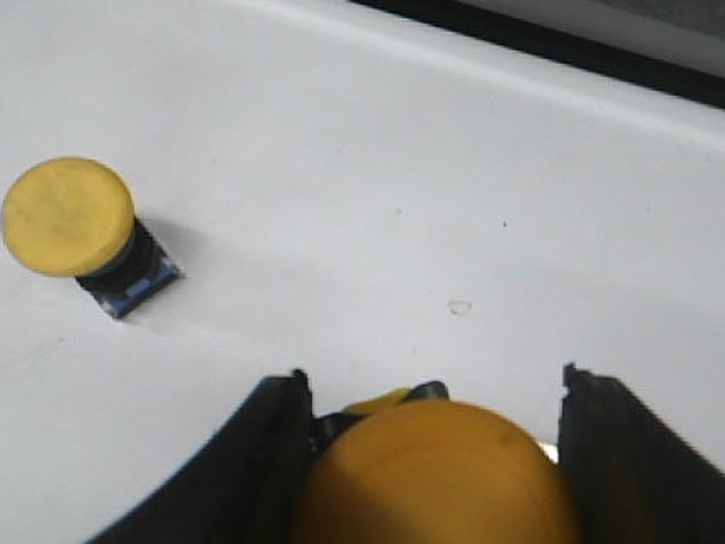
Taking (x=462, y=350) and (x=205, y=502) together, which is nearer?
(x=205, y=502)

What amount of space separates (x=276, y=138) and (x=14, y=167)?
3.99 inches

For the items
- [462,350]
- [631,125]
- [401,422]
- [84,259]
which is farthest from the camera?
[631,125]

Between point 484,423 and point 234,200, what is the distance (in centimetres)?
24.2

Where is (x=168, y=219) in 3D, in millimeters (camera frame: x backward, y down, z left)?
(-333, -21, 76)

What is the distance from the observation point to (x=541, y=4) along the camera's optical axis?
32.1 centimetres

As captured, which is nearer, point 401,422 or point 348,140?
point 401,422

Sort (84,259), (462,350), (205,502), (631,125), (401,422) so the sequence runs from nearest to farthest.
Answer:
(205,502), (401,422), (84,259), (462,350), (631,125)

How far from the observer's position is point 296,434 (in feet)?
0.381

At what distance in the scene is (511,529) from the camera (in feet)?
0.327

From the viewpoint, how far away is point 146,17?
0.351m

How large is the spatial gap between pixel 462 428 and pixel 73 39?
298mm

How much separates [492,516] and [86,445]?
9.67 inches

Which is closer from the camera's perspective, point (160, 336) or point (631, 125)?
point (160, 336)

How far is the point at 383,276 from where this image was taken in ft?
1.079

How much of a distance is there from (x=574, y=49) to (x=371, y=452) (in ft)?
0.941

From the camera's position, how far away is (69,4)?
13.84 inches

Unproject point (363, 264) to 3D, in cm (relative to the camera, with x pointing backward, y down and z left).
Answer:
(-33.0, -0.3, 0.0)

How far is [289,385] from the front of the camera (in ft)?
0.391

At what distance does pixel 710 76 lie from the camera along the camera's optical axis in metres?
0.345

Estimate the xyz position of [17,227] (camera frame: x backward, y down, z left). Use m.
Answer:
(-0.258, -0.014, 0.103)

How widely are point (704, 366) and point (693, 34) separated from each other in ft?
0.427

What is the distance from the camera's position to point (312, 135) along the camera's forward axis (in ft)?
1.120
